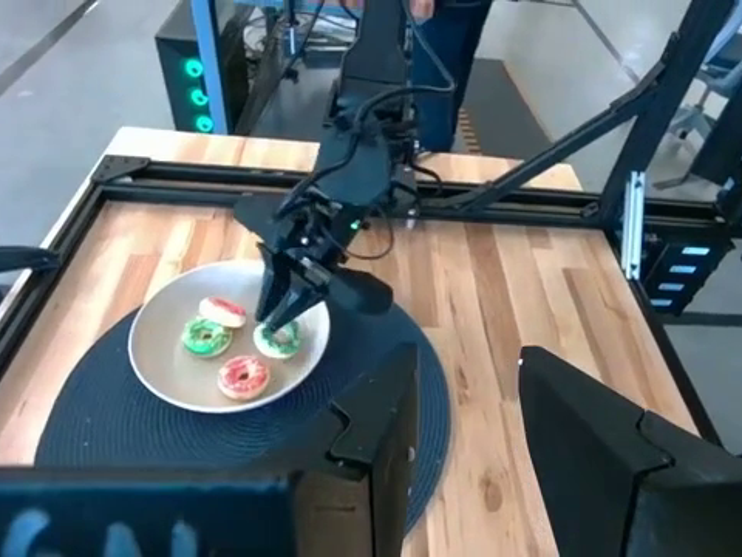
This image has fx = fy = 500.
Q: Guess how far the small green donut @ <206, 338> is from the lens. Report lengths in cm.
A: 52.4
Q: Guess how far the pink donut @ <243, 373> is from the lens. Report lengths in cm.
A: 50.1
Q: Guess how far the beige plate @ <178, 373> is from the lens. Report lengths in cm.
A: 50.7
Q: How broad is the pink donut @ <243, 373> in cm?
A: 4.8
